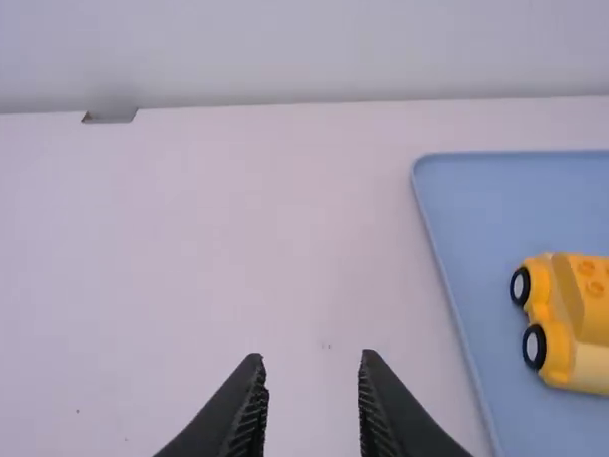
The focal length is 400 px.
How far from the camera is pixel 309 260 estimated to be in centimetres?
33.0

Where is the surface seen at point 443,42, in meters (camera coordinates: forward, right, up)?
(0.483, 0.173, 0.231)

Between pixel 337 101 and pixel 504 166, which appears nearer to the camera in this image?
pixel 504 166

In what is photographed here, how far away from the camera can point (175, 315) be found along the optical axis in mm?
296

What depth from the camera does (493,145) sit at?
43.8 centimetres

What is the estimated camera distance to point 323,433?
0.775 feet

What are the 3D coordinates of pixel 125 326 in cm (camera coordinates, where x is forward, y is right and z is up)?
(29.1, -13.2, -7.3)

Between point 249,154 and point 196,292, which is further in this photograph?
point 249,154

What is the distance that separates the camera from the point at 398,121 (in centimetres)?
47.8

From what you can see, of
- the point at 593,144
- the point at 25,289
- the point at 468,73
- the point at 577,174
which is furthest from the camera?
the point at 468,73

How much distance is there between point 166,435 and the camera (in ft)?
0.781

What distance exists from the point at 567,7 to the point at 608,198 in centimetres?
24.8

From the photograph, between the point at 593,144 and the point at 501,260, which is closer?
the point at 501,260

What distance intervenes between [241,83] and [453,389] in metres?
0.437

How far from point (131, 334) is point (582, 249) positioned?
1.204ft

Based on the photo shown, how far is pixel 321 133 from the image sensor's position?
0.465 meters

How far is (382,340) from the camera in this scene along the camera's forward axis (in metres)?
0.277

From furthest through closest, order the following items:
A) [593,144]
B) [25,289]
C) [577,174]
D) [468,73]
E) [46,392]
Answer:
[468,73] > [593,144] > [577,174] > [25,289] > [46,392]

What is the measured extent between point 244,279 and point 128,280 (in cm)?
9.5

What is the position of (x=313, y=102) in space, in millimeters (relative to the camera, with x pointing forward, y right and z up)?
(538, 12, 172)

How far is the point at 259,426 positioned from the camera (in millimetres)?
83

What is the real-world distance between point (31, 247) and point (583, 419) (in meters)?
0.437

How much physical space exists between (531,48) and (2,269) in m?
0.620
